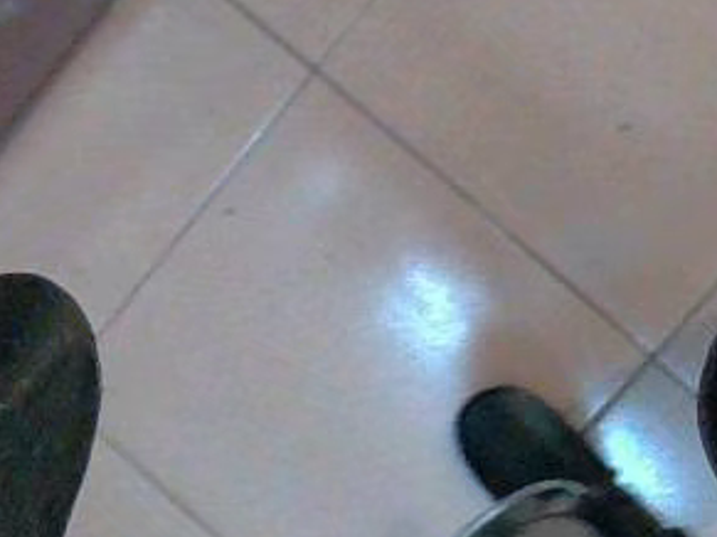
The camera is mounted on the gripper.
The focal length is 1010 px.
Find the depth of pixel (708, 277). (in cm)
64.8 cm

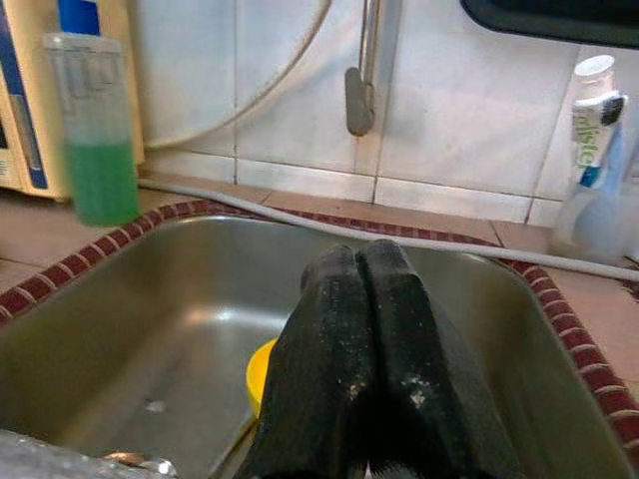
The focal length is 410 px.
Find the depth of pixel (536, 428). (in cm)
31.2 cm

